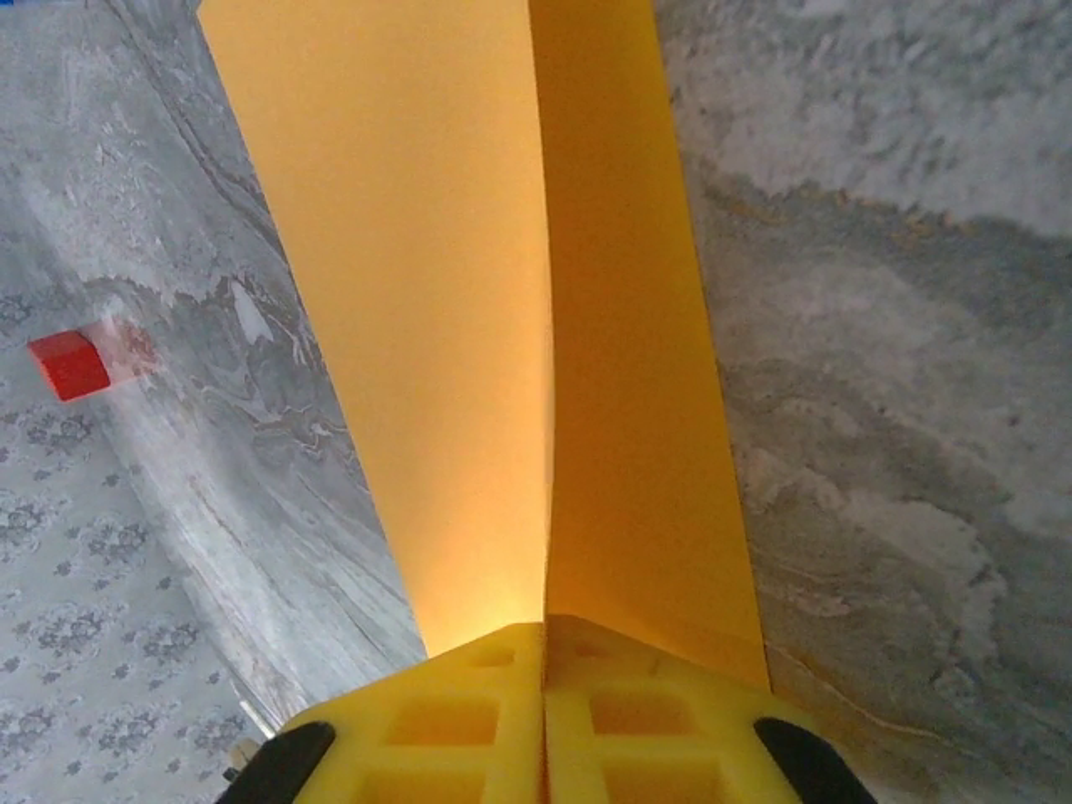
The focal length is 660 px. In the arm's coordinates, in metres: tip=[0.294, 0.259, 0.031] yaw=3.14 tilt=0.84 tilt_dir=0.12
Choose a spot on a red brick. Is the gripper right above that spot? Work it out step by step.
Red brick: at (71, 360)
Going straight down, the gripper lands at: (617, 594)
Error right in the picture ≈ -0.431 m
Error up in the picture ≈ -0.101 m (as if seen from straight overhead; perspective puts the point's pixel above the landing spot)
Picture right, in the arm's axes = (cos(yaw), sin(yaw)) = (cos(3.14), sin(3.14)) = (-1.000, 0.002)
Picture up, in the arm's axes = (-sin(yaw), cos(yaw)) = (-0.002, -1.000)
Move = error right × picture right + error up × picture up = -0.431 × (-1.000, 0.002) + (-0.101) × (-0.002, -1.000) = (0.431, 0.100) m
Target = tip + move = (0.294, 0.259) + (0.431, 0.100) = (0.725, 0.359) m
Distance to move = √(0.431² + 0.100²) = 0.442 m
Lined up (within 0.02 m)? 0.442 ≥ 0.02, so no
